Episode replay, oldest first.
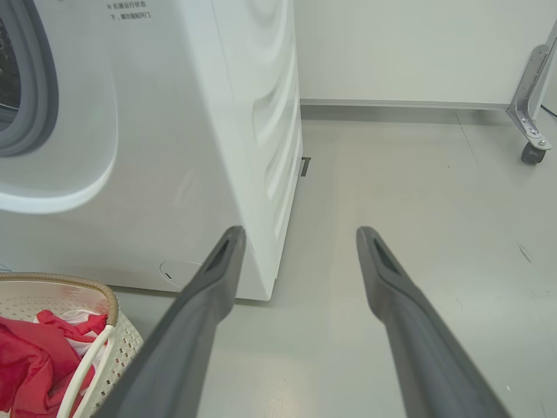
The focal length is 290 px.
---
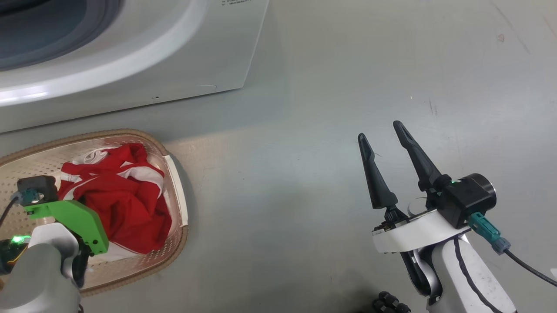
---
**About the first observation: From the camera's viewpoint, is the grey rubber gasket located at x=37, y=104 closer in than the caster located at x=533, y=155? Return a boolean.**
True

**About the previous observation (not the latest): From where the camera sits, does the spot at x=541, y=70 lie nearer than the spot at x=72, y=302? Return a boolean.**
False

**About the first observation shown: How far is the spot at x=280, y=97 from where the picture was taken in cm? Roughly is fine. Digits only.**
51

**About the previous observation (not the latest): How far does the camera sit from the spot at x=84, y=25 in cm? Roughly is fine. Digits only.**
23

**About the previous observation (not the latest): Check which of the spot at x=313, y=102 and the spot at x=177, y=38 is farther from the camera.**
spot at x=313, y=102

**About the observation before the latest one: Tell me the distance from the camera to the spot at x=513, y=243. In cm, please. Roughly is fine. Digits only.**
57

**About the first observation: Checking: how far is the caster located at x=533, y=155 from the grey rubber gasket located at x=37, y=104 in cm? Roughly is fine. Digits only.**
99

